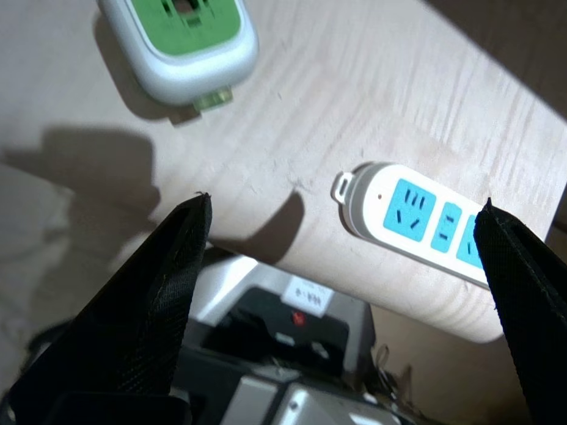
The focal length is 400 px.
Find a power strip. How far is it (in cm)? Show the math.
Position in the image: (407, 214)
Edges: (403, 253), (432, 181)
Span in pixels = sqrt((432 - 403)**2 + (253 - 181)**2) = 78 px
Actual span ~ 5.3 cm
Depth = focal length * actual span / span in pixels = 400 * 5.3 / 78 = 27.2 cm
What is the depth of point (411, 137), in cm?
28.7
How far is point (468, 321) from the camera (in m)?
0.346
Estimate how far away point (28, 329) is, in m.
0.915
